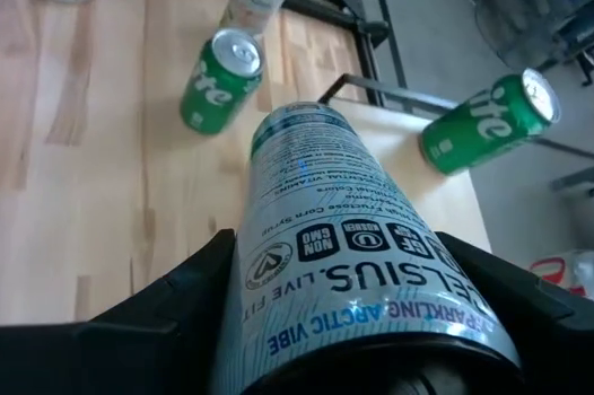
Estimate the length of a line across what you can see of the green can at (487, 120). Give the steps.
Real size ≈ 5.9 cm
Edge pixels: (475, 96), (503, 152)
Size in the image = √((503 - 475)² + (152 - 96)²) = 63 px
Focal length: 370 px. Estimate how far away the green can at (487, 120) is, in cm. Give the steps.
Depth = focal length × real size / size in the image = 370 × 5.9 / 63 = 34.7 cm
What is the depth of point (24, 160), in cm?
33.8
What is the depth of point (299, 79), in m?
0.56
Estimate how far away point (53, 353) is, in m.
0.04
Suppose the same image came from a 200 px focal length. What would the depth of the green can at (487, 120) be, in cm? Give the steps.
Depth = focal length × real size / size in the image = 200 × 5.9 / 63 = 18.7 cm
